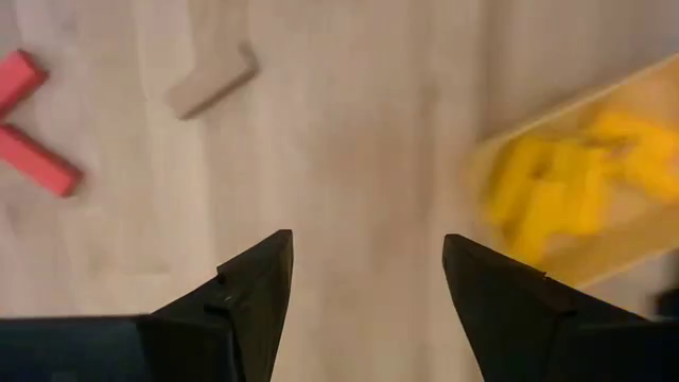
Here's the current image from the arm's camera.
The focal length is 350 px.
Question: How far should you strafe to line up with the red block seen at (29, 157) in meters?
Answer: left by 0.272

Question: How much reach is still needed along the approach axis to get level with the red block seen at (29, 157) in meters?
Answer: 0.179

